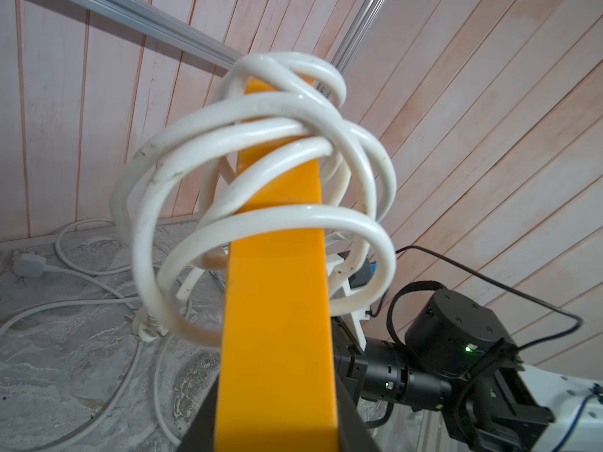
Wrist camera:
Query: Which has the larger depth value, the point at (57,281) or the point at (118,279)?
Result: point at (118,279)
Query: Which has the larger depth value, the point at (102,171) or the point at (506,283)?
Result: point at (506,283)
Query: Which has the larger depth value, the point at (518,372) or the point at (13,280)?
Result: point at (13,280)
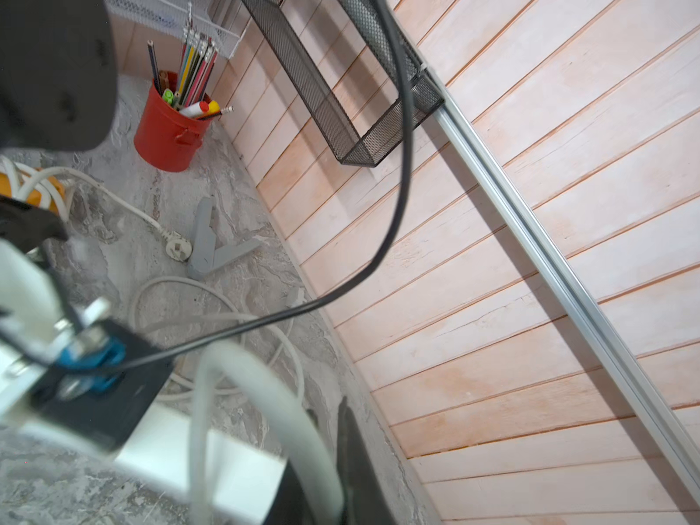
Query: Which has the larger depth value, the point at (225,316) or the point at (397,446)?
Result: point at (397,446)
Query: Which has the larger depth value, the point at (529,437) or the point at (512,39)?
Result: point at (529,437)
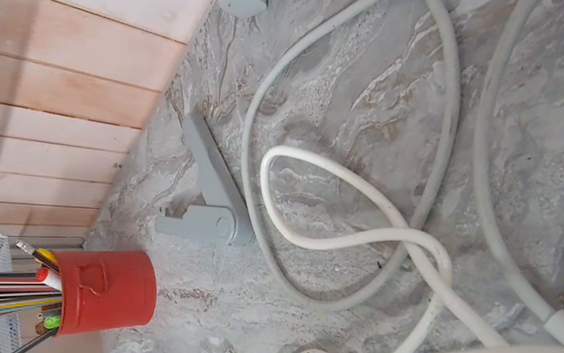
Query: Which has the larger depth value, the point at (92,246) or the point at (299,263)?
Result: point at (92,246)
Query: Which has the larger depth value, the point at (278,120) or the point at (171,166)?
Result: point at (171,166)
